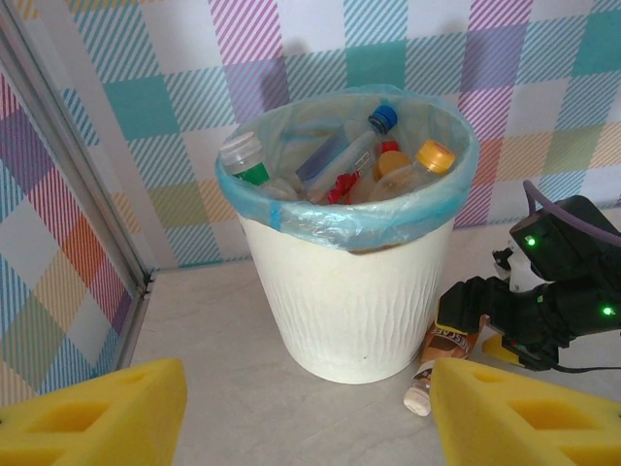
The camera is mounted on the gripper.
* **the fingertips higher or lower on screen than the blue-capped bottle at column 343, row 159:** Lower.
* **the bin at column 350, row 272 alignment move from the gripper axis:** Right by 42 mm; down by 113 mm.
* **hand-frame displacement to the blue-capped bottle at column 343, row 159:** Right by 46 mm; down by 47 mm; forward by 377 mm.
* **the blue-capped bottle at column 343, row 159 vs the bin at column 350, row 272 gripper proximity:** The bin.
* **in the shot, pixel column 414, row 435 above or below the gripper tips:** Below.
